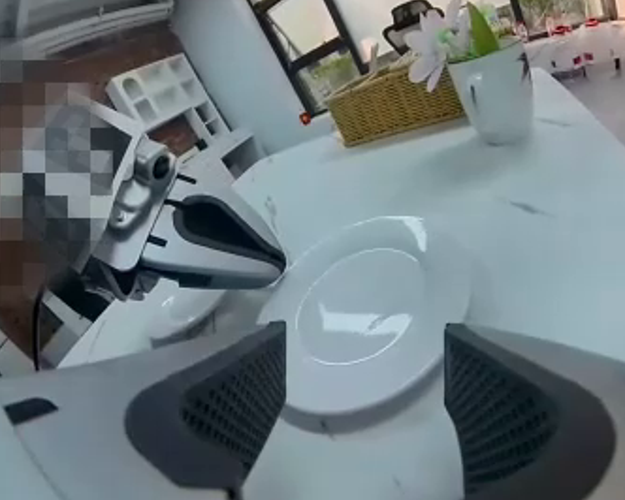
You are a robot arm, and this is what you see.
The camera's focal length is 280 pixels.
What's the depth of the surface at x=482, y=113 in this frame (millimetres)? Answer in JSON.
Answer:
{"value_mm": 209}
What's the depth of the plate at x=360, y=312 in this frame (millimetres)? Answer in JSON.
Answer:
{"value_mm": 189}
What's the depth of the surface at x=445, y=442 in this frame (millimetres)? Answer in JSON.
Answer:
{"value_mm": 106}
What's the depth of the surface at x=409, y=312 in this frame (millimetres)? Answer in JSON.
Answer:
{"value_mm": 165}
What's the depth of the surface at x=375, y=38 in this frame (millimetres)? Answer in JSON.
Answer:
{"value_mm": 2412}
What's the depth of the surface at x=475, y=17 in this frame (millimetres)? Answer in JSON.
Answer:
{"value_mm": 174}
